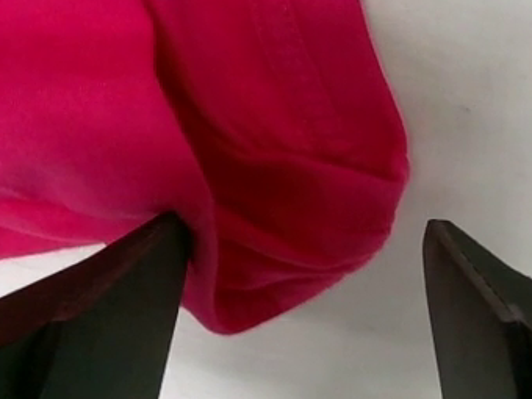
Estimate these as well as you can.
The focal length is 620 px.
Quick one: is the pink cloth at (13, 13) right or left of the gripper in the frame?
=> left
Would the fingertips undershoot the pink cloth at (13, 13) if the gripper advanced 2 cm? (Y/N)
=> Y
